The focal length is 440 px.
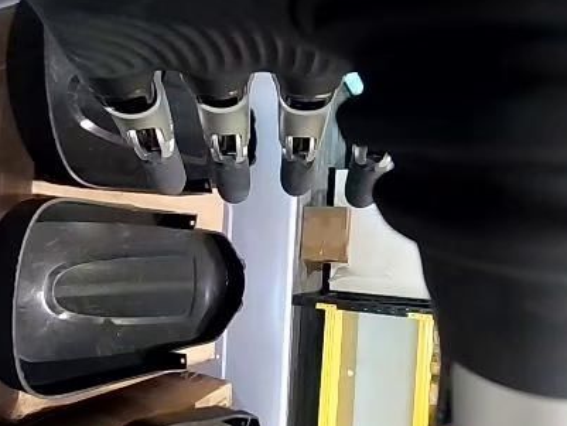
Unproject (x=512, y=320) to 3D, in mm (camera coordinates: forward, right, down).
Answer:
(55, 28, 13)

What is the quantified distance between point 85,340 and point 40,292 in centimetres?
5.4

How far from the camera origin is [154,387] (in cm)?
42.2

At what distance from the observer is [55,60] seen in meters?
0.282

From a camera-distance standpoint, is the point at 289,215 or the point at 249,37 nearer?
the point at 249,37

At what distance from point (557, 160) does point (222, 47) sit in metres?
0.061

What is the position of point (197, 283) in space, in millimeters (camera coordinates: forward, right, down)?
(432, -87, 71)

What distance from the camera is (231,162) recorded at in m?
0.171

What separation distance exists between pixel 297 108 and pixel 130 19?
6.8cm

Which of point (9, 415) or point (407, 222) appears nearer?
point (407, 222)

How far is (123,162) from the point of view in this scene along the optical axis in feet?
1.092

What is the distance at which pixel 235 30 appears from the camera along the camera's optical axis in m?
0.082

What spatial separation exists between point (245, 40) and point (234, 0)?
0.010 metres

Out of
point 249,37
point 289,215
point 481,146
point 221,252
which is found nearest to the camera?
point 481,146

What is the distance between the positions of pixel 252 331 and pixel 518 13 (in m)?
0.502

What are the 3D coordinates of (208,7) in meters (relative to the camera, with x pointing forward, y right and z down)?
(0.077, -0.012, -0.032)

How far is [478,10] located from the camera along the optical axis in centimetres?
5.1

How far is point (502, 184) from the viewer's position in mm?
53

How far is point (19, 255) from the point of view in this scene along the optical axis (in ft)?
0.805

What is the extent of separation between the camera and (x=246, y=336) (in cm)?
51.9

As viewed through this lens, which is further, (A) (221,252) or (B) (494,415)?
(A) (221,252)

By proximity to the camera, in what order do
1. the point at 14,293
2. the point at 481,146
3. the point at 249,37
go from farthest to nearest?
the point at 14,293
the point at 249,37
the point at 481,146

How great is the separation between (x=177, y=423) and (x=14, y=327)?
14.5cm
